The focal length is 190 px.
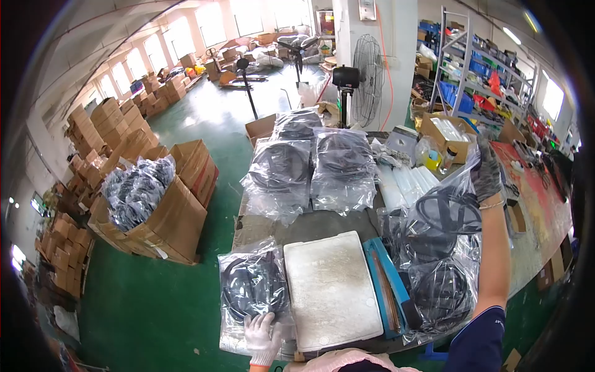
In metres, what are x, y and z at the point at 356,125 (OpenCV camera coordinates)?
(0.368, -0.426, 1.091)

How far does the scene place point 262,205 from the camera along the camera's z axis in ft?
2.707

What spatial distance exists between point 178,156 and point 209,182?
0.514 metres

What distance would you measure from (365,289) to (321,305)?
0.158 meters

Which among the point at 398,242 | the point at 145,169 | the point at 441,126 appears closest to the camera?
the point at 398,242

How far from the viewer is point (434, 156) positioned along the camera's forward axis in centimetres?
88.4

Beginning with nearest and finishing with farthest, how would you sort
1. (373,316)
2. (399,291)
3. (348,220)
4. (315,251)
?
(399,291), (373,316), (315,251), (348,220)

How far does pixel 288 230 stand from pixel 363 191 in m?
0.353

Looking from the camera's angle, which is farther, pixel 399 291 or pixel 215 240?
pixel 215 240

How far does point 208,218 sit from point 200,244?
0.952 ft

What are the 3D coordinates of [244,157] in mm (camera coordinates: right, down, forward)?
(-663, -462, 2323)

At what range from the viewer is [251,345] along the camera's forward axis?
0.372m

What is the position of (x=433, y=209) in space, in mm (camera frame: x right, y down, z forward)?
(360, 38, 407)

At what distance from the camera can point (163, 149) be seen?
159.4 centimetres

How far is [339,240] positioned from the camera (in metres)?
0.675

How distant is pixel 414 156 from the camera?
35.96 inches

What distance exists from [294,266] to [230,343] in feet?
1.335

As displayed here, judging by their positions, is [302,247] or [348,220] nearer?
[302,247]

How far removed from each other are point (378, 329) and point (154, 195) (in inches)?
52.94

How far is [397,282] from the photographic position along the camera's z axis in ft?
1.460

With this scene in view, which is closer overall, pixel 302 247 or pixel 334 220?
pixel 302 247

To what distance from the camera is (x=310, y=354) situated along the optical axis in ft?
1.601

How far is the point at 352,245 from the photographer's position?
25.71 inches
